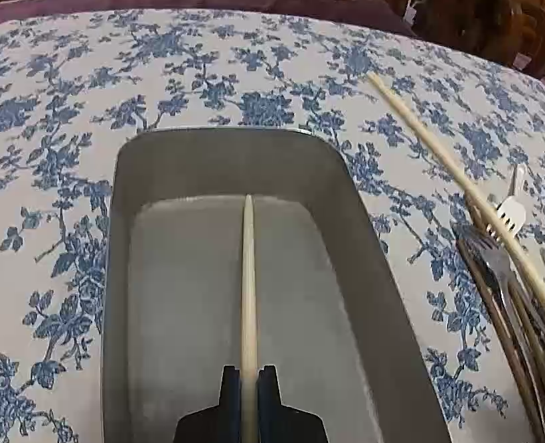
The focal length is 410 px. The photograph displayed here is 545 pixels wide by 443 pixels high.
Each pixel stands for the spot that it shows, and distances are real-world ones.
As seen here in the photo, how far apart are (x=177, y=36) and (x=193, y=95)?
14.7 cm

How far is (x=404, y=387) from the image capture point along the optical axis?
0.534 ft

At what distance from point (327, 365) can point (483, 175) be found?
256 mm

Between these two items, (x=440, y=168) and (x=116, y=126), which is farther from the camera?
(x=440, y=168)

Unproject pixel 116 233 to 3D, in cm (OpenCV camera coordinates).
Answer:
(-7.4, 0.5, 18.6)

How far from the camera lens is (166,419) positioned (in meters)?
0.164

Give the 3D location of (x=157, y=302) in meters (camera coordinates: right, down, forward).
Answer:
(-0.060, 0.041, 0.205)

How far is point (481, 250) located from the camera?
25.5 cm

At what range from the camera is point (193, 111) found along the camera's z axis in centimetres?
33.4

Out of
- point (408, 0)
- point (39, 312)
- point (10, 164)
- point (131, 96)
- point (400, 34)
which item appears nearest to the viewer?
point (39, 312)

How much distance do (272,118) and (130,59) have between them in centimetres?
17.4

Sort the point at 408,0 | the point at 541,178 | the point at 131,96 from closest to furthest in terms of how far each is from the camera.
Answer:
1. the point at 131,96
2. the point at 541,178
3. the point at 408,0

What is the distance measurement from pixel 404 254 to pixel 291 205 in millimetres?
80

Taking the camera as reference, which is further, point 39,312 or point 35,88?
point 35,88

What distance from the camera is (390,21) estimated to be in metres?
0.990

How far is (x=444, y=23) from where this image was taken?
0.873 meters

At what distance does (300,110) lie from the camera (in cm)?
36.1

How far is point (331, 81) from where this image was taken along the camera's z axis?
41.4cm

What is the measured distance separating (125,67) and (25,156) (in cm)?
15.8

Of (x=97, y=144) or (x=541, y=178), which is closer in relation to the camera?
(x=97, y=144)

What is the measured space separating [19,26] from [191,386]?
1.790 feet

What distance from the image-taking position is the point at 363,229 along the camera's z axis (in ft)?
0.676

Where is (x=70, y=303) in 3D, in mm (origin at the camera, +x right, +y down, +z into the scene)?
(-107, 41, 196)
